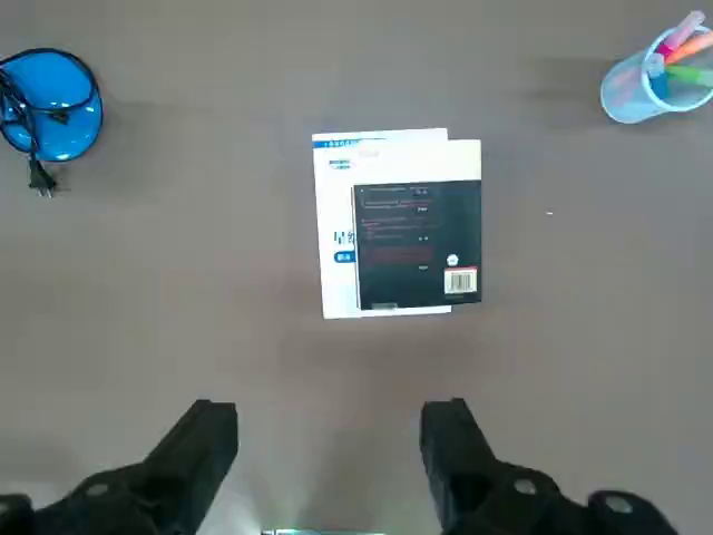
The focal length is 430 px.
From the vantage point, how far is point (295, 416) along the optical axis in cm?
65.3

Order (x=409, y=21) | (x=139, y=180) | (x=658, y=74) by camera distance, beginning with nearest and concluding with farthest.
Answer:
(x=658, y=74) < (x=409, y=21) < (x=139, y=180)

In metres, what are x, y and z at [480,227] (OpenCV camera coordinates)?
(0.157, -0.058, 0.561)

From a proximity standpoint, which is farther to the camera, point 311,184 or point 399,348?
point 399,348

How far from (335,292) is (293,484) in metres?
0.329

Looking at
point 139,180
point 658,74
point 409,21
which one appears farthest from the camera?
point 139,180

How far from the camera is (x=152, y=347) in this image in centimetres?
63.6

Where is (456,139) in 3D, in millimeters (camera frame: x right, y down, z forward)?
(130, -179, 581)

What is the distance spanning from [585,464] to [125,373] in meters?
0.717

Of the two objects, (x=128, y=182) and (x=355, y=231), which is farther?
(x=128, y=182)

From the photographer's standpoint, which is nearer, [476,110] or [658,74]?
[658,74]

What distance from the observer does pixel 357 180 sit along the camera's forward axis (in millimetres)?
546

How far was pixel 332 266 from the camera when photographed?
0.569 metres

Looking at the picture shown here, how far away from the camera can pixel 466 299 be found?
1.911 feet

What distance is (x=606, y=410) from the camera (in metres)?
0.646

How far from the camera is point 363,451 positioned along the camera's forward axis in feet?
2.171

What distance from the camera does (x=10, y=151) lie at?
1.931ft

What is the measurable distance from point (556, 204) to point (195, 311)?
1.752ft

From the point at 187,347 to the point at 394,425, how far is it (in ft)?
1.087

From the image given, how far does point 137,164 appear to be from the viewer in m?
0.591

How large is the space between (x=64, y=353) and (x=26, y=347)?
2.23 inches

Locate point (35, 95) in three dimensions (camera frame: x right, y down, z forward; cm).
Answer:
(-41.8, -22.8, 55.0)

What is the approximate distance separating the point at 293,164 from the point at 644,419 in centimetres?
64.4
